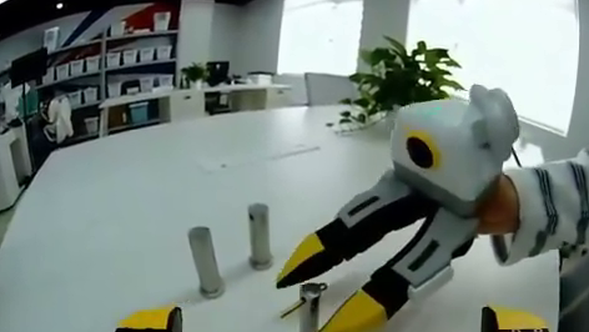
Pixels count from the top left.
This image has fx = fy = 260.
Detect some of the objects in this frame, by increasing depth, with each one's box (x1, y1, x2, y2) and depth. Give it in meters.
silver metal cylinder: [188, 227, 225, 298], 0.204 m
silver metal cylinder: [248, 203, 272, 271], 0.228 m
green potted plant: [339, 36, 464, 127], 0.820 m
gray chair: [304, 72, 357, 106], 1.443 m
green potted plant: [181, 62, 208, 89], 2.747 m
white storage bin: [122, 49, 137, 66], 3.332 m
white storage bin: [153, 11, 171, 31], 3.412 m
white storage bin: [156, 44, 173, 60], 3.758 m

